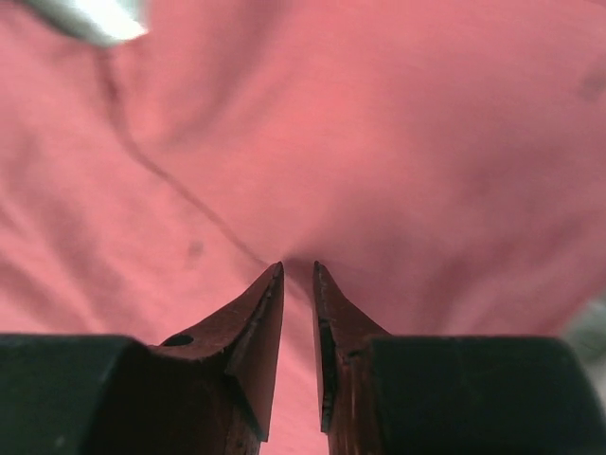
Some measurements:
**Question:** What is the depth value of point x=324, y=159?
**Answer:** 13.3 centimeters

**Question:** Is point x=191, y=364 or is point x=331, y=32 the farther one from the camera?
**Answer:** point x=331, y=32

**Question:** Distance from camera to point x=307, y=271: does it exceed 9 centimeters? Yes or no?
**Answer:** yes

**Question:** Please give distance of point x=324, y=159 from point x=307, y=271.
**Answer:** 4.9 centimeters

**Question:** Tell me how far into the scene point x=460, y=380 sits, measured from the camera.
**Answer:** 3.1 centimeters

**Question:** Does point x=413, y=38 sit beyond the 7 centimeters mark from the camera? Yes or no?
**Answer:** yes

